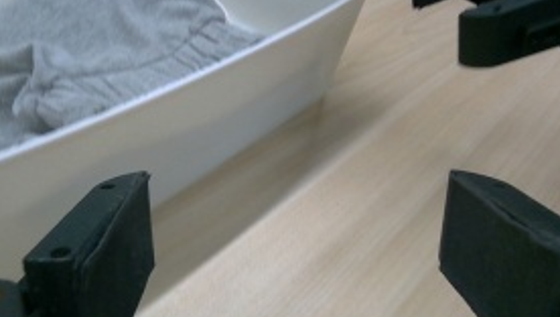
Which of point (303, 185) and point (65, 94) is at the front, depth-wise?
Of point (303, 185) and point (65, 94), the one in front from the camera's view is point (65, 94).
Tell me the distance from the viewpoint to point (179, 263).
The range from the camera to point (179, 263) is 219 mm.
how far point (55, 96) from point (490, 212)
The distance of point (55, 96) from point (490, 212) is about 188 mm.
What's the extra depth of point (163, 74) beyond point (55, 96)?
Along the viewing axis, point (163, 74) lies beyond point (55, 96) by 46 mm.
